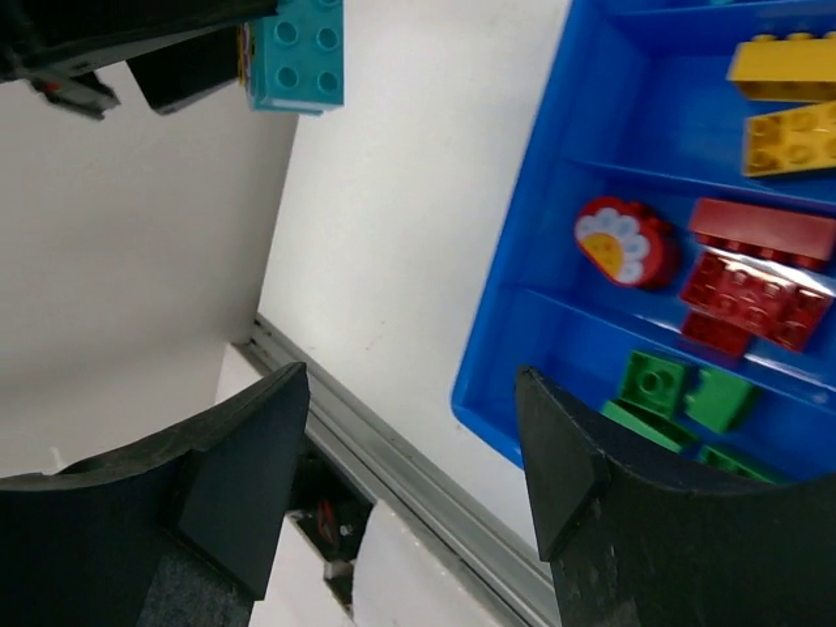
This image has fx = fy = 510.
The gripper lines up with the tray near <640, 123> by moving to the right.
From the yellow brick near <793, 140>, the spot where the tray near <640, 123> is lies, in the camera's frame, 45 millimetres to the left, 36 millimetres up and 76 millimetres forward.
